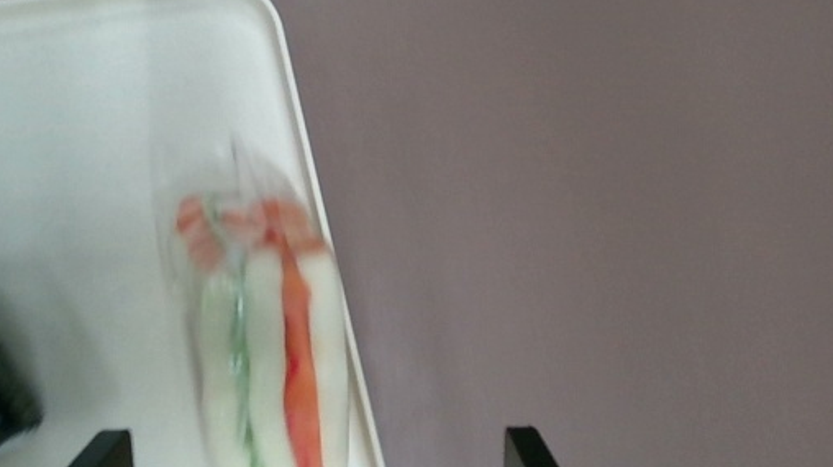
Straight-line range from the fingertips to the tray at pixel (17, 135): 21cm.
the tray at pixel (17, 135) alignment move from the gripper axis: 15cm to the left / 7cm up.
